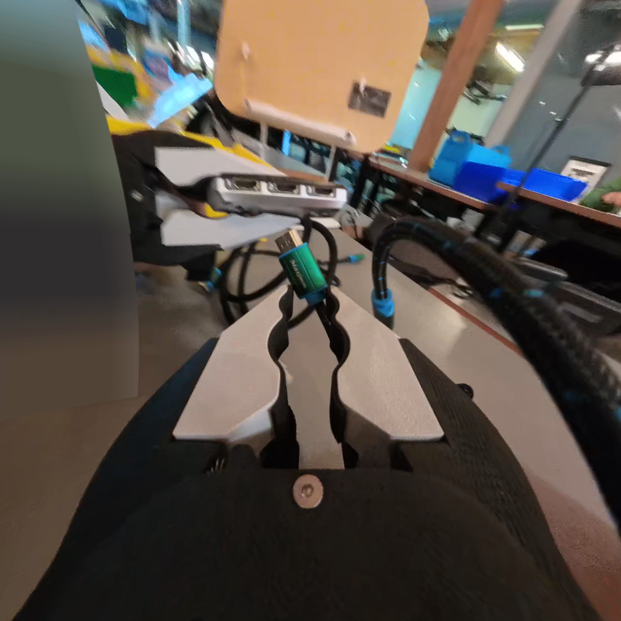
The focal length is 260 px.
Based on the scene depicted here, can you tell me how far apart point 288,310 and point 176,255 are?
0.114 m

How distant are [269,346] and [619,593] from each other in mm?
250

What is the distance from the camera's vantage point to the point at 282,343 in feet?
0.351

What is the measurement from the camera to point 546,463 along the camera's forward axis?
21.0 cm

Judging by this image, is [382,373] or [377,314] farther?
[377,314]

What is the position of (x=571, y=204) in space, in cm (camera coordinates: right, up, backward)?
(112.9, 45.9, -112.9)

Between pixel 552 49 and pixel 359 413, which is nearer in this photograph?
pixel 359 413

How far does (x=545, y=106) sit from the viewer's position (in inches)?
110.86

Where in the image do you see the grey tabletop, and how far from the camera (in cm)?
[470,353], 31.1 cm

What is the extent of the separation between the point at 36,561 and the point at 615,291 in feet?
5.695

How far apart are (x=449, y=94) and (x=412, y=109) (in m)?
2.101

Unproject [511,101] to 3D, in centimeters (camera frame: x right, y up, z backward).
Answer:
(228.6, 238.6, -296.8)

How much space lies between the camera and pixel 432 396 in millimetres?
73

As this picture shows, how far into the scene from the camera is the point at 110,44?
3234 mm

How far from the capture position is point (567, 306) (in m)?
0.332

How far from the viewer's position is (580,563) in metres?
0.158

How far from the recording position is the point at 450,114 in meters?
2.382

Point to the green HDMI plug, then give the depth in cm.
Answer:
[302,268], 14.0 cm

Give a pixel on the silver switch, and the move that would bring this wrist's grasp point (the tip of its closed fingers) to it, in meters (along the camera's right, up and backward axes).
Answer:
(278, 193), offset (-0.020, 0.064, -0.019)

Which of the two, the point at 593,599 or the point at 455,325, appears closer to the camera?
the point at 593,599
